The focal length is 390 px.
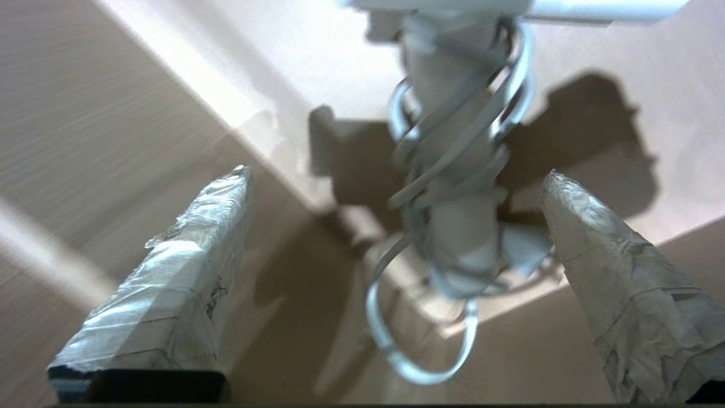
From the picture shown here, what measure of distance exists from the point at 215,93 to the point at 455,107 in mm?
142

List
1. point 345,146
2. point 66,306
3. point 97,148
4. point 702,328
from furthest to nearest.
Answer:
point 345,146 > point 97,148 > point 66,306 > point 702,328

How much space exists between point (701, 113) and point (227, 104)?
25.2 centimetres

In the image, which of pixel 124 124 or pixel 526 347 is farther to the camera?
pixel 526 347

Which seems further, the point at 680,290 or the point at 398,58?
the point at 398,58

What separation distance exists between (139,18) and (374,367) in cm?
23.3

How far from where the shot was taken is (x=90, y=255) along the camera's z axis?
0.14 metres

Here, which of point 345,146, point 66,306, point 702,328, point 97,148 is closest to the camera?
point 702,328

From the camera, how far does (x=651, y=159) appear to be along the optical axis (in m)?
0.20

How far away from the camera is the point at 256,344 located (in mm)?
175

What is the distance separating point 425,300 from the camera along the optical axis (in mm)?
270

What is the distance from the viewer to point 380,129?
8.76 inches

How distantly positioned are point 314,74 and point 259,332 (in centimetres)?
13.6

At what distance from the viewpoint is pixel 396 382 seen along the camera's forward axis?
0.746 feet

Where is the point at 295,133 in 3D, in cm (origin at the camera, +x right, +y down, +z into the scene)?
(-4.0, -4.2, 23.1)

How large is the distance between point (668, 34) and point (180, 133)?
24.1 centimetres

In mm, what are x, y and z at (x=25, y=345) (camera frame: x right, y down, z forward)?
(-104, 44, 119)

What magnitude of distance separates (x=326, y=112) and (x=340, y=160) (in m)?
0.03

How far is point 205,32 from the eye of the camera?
209mm

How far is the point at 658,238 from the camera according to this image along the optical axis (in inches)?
9.01

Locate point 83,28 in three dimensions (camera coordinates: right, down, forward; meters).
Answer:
(-0.136, -0.085, 0.188)

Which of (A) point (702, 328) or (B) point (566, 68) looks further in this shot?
(B) point (566, 68)

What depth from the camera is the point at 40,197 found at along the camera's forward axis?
0.460 ft
